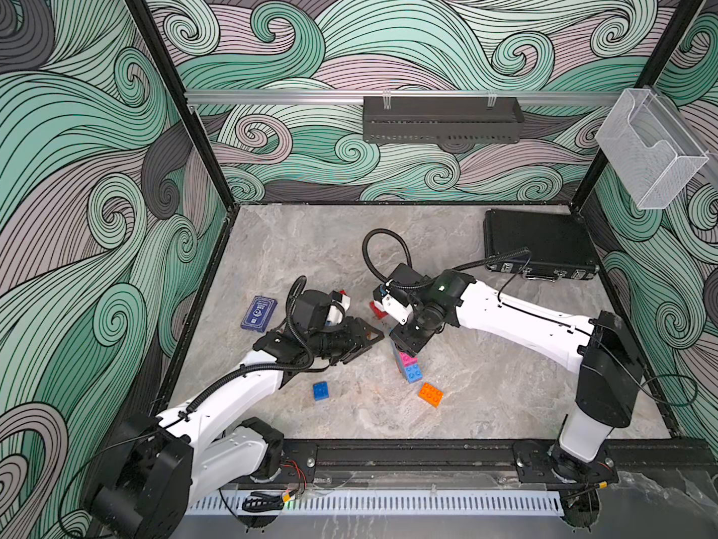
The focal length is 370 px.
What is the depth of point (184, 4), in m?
0.818
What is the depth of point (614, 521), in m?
0.707
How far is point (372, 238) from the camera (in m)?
0.716
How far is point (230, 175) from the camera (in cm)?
118.6
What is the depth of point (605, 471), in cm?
73.8
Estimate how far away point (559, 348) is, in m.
0.477
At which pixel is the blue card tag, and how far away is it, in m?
(257, 317), 0.945 m
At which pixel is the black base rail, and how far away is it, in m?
(353, 459), 0.771 m
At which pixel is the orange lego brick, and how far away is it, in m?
(428, 392), 0.833 m
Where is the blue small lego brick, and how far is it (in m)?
(321, 392), 0.835 m
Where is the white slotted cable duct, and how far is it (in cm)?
(498, 500), 71.5 cm
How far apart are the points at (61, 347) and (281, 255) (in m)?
0.541
